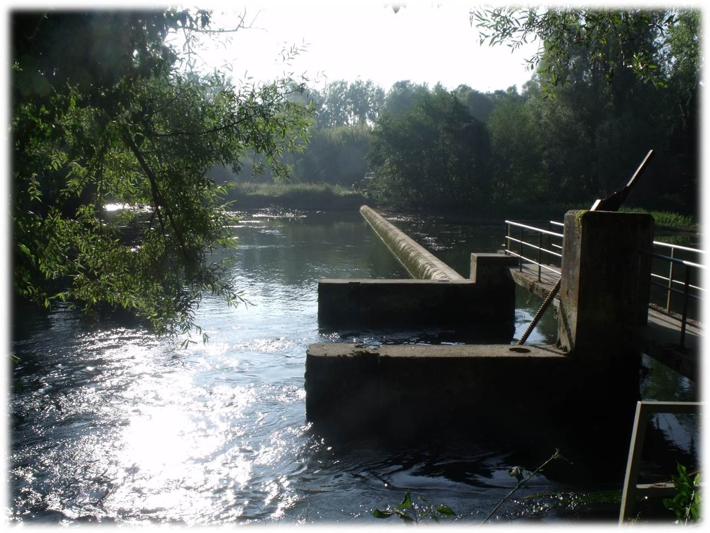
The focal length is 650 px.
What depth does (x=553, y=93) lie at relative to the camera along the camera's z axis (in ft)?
19.8

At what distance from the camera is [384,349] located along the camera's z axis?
756 centimetres

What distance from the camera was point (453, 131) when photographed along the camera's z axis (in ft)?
148

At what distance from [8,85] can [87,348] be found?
25.4 feet

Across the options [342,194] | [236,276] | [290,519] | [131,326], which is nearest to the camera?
[290,519]

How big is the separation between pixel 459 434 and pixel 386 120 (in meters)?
41.5

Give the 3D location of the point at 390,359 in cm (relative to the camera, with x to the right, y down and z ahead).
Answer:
(40, 105, 732)

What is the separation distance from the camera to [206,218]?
7.18 m

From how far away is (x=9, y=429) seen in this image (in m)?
7.53

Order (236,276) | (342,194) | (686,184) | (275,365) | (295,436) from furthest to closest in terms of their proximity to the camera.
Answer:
(342,194) → (686,184) → (236,276) → (275,365) → (295,436)

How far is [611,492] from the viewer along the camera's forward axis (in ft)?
18.9

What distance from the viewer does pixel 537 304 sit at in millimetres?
14672

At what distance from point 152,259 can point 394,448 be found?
3370 millimetres

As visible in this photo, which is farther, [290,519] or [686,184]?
[686,184]

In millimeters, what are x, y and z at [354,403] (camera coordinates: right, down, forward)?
(-9, 1553, 7344)

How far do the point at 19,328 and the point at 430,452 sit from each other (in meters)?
9.01

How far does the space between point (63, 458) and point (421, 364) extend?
12.9 feet

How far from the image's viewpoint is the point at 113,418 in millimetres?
7844

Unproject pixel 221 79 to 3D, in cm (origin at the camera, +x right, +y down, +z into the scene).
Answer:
(-147, -206, 711)

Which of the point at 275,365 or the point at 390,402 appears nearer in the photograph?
the point at 390,402

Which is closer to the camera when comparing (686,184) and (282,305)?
(282,305)

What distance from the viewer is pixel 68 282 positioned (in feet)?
55.7

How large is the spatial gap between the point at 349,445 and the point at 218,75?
4238mm
